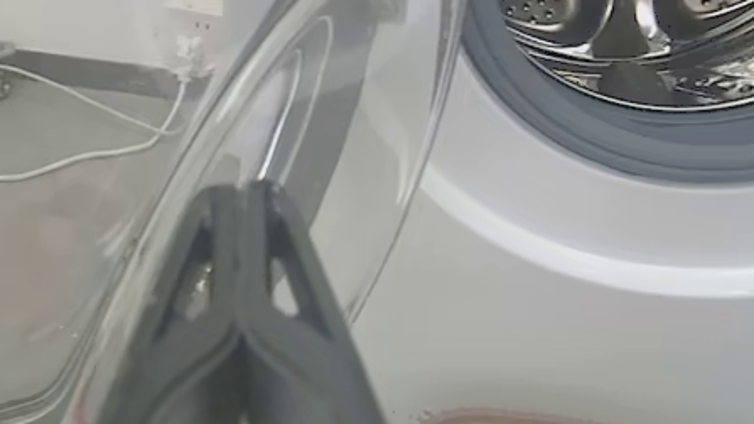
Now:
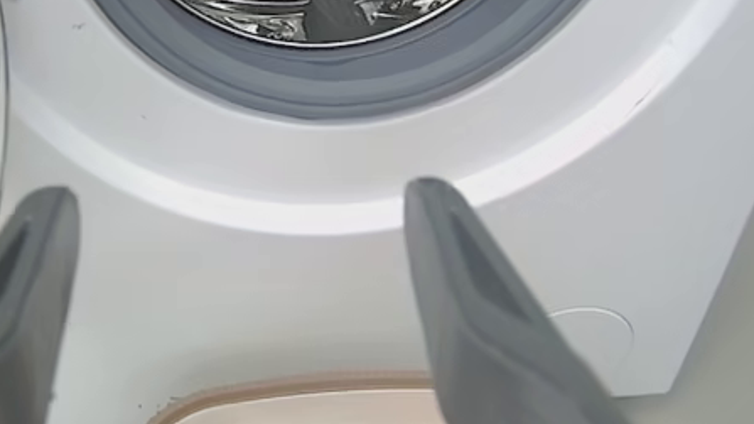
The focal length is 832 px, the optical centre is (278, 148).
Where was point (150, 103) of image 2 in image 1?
[483, 131]
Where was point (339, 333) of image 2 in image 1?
[607, 388]
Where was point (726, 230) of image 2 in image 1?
out of view
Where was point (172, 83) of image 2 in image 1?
[508, 116]
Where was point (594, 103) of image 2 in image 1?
out of view
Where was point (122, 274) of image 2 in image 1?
[416, 283]
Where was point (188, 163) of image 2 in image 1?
[502, 192]
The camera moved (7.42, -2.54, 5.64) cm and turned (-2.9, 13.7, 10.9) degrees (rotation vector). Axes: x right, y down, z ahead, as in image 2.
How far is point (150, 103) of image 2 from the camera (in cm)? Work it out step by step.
Match in image 1: (483, 131)
Lens distortion: small
With the camera's turn undone = (483, 131) rotated by (2.9, -13.7, -10.9) degrees = (271, 71)
Parallax in x = 271 − 150 = 121 px
Pixels from centre = 271 − 278 = -7 px
Depth = (focal length × move right − pixels from centre × move ahead) ÷ parallax = (832 × 7.42 − (-7) × 5.64) ÷ 121 = (6173.44 − (-39.48)) ÷ 121 = 6212.92 ÷ 121 = 51.3 cm
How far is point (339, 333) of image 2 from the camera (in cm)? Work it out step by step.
Match in image 1: (607, 388)
Lens distortion: small
With the camera's turn undone = (607, 388) rotated by (2.9, -13.7, -10.9) degrees = (424, 286)
Parallax in x = 424 − 339 = 85 px
Pixels from centre = 424 − 278 = 146 px
Depth = (focal length × move right − pixels from centre × move ahead) ÷ parallax = (832 × 7.42 − 146 × 5.64) ÷ 85 = (6173.44 − 823.44) ÷ 85 = 5350 ÷ 85 = 62.9 cm
